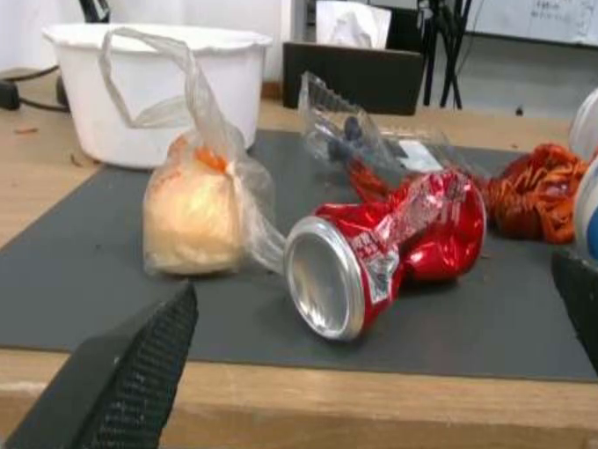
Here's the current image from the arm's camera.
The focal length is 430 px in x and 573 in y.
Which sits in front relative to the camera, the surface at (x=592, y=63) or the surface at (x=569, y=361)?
The surface at (x=569, y=361)
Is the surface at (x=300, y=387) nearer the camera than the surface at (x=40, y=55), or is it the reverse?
The surface at (x=300, y=387)
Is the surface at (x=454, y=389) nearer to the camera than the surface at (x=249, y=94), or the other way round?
The surface at (x=454, y=389)
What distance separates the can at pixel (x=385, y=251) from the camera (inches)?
Approx. 8.9 in
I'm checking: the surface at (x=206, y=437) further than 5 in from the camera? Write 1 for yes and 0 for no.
1
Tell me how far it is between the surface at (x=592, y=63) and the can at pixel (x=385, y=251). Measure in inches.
Approx. 120.7 in
